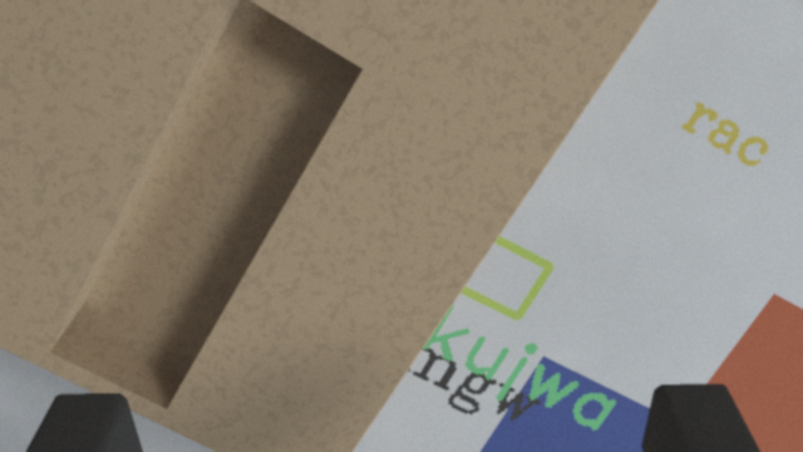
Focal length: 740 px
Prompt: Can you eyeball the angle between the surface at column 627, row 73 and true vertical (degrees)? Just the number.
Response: 90

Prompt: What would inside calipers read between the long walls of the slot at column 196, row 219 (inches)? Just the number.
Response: 1.3

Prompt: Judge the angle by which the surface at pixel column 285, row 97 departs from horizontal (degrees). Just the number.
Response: 0

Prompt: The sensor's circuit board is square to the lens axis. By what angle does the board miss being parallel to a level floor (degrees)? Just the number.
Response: 18

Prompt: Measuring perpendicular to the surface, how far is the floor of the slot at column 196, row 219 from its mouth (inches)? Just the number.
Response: 0.6

